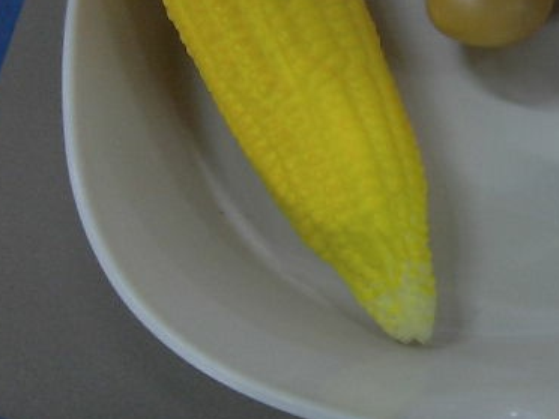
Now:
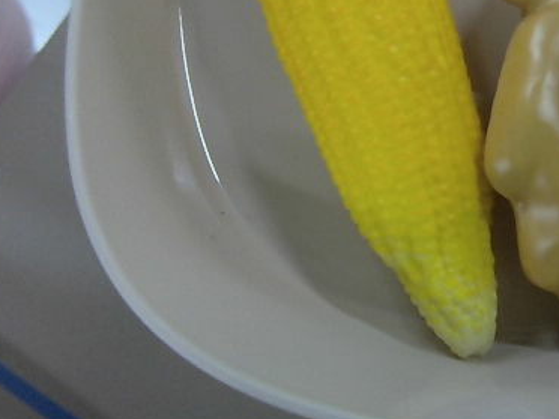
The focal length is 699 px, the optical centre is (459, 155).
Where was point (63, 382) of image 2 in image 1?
out of view
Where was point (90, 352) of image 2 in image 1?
out of view
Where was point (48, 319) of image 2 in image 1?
out of view
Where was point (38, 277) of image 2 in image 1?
out of view
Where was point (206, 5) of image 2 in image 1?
out of view
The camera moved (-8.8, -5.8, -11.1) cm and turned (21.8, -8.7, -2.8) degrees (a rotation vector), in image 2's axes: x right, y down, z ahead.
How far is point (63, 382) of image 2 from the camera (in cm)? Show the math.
Same point in image 1: out of view, so can't triangulate
Depth by eye: about 41.3 cm
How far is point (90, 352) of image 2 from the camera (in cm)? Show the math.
Same point in image 1: out of view, so can't triangulate
Depth by eye: about 41.7 cm
